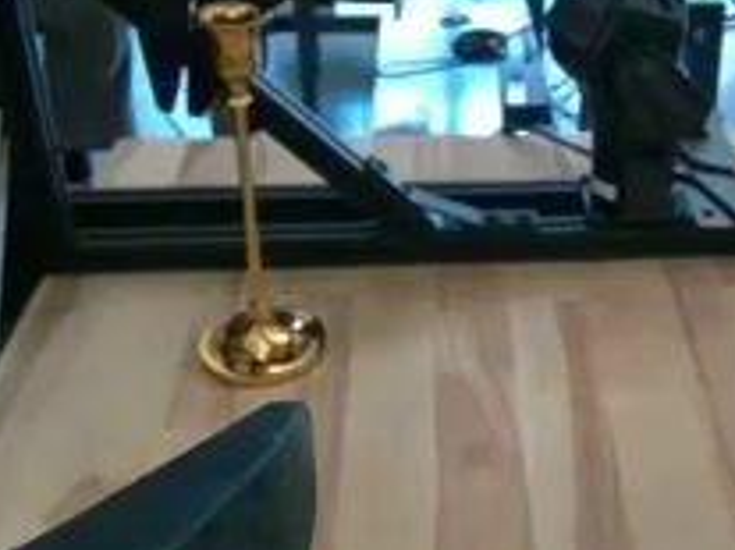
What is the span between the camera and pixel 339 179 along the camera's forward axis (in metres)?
0.699

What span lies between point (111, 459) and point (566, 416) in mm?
221

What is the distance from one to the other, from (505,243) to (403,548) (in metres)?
0.254

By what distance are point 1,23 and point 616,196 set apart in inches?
14.28

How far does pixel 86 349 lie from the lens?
0.666 m

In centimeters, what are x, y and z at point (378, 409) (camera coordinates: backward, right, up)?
(-60.1, 0.8, -6.9)

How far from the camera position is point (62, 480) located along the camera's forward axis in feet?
1.876

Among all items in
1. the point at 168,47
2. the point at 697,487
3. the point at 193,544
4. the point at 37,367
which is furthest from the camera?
the point at 37,367

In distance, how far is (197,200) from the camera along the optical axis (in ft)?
2.512

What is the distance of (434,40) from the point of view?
293.6 cm

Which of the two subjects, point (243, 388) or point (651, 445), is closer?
point (651, 445)

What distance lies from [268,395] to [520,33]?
8.046 ft

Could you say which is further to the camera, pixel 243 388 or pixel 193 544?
pixel 243 388

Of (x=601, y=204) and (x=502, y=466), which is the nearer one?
(x=502, y=466)

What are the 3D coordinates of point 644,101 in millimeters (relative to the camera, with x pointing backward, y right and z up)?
(-657, 162, 102)

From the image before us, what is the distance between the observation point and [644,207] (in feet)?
2.328

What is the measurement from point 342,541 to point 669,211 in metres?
0.320

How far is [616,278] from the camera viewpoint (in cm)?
69.4

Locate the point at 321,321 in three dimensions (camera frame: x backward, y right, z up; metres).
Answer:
(-0.663, -0.023, -0.026)

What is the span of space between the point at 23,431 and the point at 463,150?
15.52 inches

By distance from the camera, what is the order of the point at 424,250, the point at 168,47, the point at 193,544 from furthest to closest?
the point at 424,250 → the point at 168,47 → the point at 193,544

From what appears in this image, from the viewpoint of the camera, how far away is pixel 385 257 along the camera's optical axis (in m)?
0.723

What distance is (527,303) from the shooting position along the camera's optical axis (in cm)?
67.7
